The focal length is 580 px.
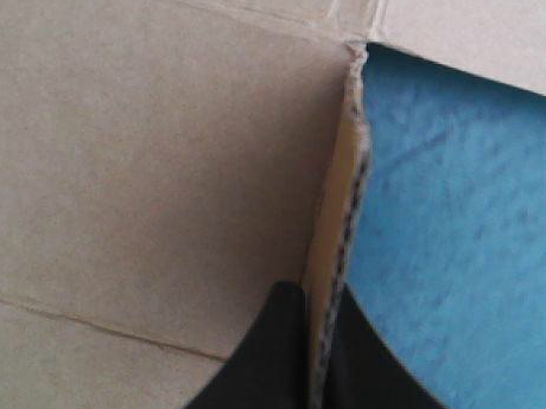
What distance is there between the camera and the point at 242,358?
0.296ft

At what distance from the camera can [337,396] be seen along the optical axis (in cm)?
8.1

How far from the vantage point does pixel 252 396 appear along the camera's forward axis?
8.0cm

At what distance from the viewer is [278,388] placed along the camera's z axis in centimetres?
8.2

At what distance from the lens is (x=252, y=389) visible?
82 millimetres

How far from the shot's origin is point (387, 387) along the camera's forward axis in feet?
0.269

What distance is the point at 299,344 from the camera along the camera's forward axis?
3.83 inches

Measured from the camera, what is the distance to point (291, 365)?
0.290ft
